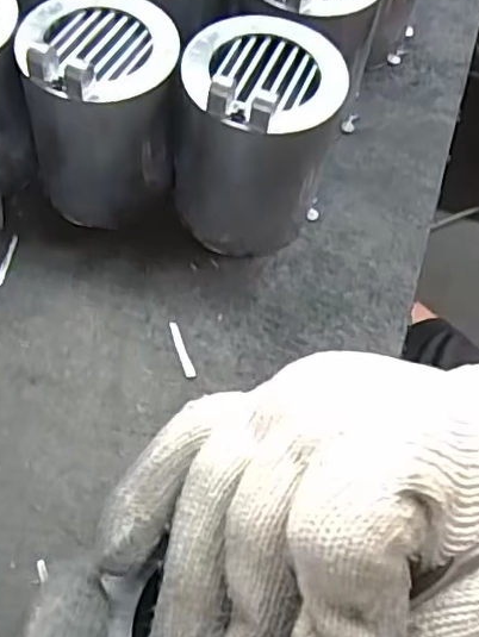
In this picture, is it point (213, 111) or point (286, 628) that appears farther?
point (213, 111)

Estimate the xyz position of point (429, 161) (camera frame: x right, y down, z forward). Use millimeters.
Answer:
(134, -112, 482)

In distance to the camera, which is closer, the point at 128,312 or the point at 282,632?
the point at 282,632

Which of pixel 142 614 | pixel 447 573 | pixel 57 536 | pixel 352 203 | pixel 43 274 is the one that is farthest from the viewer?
pixel 352 203

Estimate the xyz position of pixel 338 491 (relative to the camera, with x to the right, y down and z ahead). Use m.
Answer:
(0.025, 0.044, 0.175)

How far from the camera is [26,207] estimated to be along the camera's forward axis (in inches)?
16.75

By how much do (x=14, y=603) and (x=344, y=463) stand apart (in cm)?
20.9

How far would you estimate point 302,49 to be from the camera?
0.368m

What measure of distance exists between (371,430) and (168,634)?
0.084 metres

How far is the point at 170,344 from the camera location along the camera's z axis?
0.391 m

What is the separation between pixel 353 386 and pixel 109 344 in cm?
20.5

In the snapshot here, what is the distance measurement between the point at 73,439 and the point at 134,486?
14.9cm

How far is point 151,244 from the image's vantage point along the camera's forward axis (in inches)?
16.72

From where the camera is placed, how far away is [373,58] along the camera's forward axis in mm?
531

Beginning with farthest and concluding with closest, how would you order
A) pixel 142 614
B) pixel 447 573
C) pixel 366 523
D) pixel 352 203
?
pixel 352 203 > pixel 142 614 > pixel 447 573 > pixel 366 523

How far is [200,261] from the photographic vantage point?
421 mm

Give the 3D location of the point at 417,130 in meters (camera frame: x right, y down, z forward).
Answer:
(0.130, -0.139, 0.499)

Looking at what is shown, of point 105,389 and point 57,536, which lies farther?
point 105,389

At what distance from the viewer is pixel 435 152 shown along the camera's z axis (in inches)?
19.21

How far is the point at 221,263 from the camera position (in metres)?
0.422

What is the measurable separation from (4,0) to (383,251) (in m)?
0.272

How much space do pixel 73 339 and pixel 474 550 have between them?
0.254 m

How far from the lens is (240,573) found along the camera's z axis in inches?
7.64
